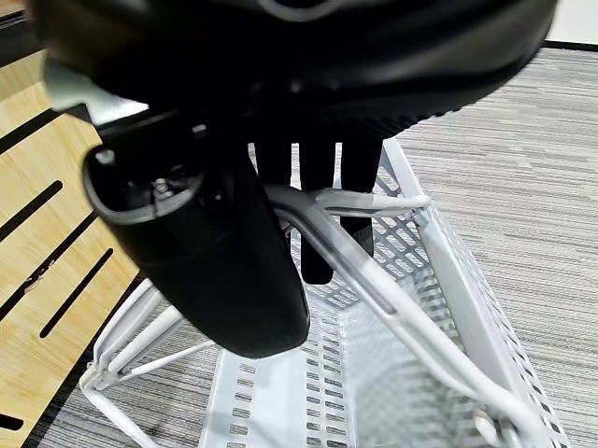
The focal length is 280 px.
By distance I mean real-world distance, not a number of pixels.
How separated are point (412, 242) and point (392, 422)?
0.18m

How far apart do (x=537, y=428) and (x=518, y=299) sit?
70.3 cm

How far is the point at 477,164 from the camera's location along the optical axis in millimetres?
1051

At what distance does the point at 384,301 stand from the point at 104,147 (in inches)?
3.76

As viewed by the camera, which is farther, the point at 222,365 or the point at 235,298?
the point at 222,365

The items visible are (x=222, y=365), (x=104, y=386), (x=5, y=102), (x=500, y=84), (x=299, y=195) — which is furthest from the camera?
(x=5, y=102)

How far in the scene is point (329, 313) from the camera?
39.8 cm

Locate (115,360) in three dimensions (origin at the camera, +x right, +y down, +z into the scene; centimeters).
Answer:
(-11.7, 8.2, 18.0)

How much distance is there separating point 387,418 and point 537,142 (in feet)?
4.37

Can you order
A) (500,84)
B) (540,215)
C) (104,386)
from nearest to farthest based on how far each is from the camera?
(500,84) < (104,386) < (540,215)

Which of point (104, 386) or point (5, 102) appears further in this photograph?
point (5, 102)

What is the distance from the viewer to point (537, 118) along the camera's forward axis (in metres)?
1.26

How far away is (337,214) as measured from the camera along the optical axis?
11.4cm

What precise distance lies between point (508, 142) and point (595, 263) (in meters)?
0.61

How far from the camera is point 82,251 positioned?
517 mm

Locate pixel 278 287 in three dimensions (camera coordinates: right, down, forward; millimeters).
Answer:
(-5, 15, 76)

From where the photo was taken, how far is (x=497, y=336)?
0.15 metres

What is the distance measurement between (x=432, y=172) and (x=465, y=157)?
17.5 cm

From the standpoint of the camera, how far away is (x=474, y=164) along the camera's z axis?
105.2cm

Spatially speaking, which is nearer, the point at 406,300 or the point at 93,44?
the point at 93,44

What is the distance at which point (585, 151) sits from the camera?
106.5 centimetres

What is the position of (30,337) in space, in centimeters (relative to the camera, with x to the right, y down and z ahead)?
(-42.3, 16.6, 44.0)

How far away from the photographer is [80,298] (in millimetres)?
525
